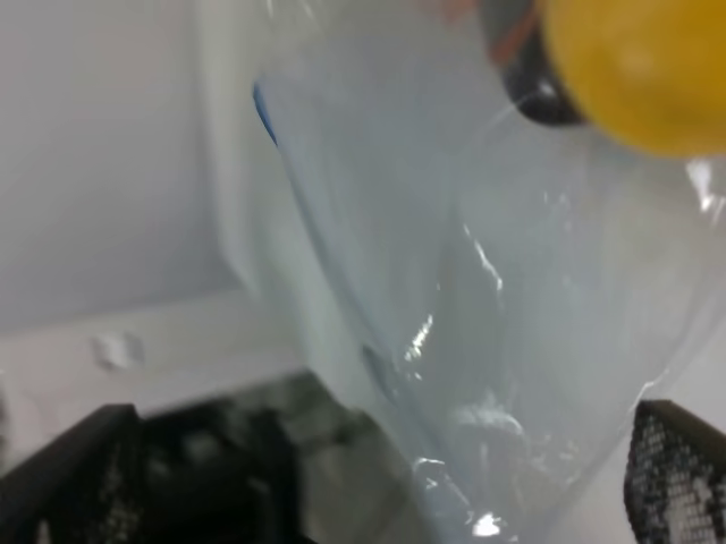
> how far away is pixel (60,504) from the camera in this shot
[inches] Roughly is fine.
Roughly 4 in from the viewpoint.
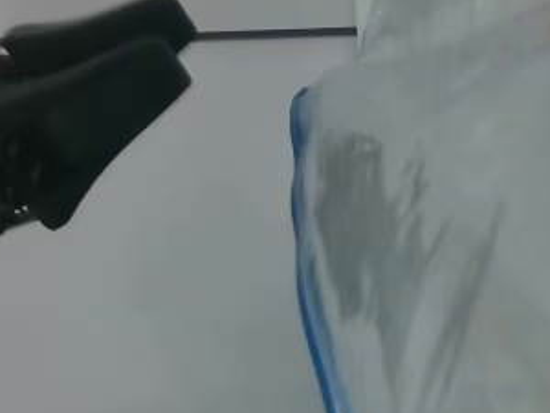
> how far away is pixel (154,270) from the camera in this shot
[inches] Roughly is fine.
Roughly 30 in from the viewpoint.
